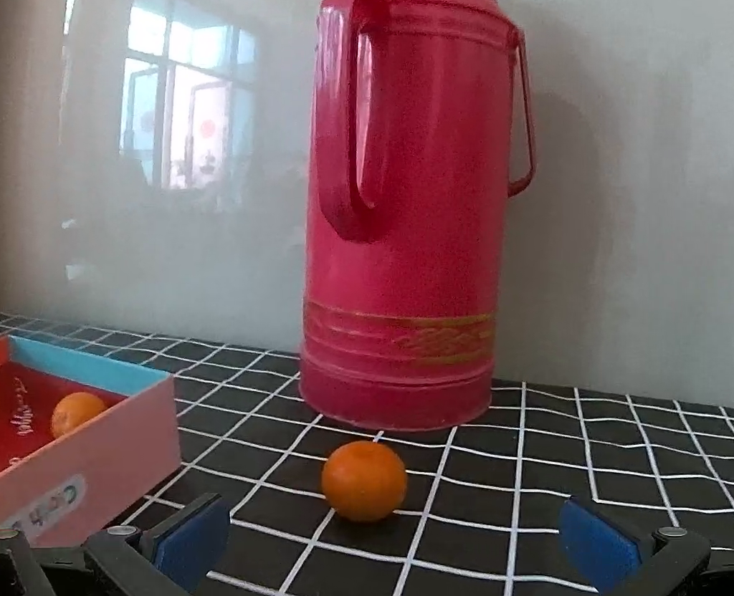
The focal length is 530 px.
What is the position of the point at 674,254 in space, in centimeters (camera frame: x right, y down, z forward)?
(26.8, -4.6, 41.5)

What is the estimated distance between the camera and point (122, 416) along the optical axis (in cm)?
23.6

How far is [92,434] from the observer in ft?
0.707

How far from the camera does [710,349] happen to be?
1.361 ft

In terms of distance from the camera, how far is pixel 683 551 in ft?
0.231

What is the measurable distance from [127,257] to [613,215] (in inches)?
19.90

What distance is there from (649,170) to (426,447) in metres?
0.306

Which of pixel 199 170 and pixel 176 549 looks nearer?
pixel 176 549

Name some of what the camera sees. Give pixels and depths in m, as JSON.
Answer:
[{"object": "red thermos", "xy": [407, 220], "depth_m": 0.328}, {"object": "loose orange", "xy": [364, 480], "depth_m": 0.239}, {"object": "box", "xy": [36, 486], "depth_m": 0.182}, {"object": "checked tablecloth", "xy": [682, 486], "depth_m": 0.279}]

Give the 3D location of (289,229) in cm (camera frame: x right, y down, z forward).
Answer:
(-7.4, -6.7, 51.2)

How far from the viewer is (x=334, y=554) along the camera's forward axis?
0.733 ft

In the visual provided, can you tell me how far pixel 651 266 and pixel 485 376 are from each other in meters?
0.189

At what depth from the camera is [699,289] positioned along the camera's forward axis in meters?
0.412

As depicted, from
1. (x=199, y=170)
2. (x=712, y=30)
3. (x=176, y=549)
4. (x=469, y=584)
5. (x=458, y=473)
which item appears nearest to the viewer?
(x=176, y=549)

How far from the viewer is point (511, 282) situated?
0.460 meters

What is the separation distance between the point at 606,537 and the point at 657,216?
1.312 feet

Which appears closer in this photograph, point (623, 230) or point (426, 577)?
point (426, 577)

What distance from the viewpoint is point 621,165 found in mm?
418
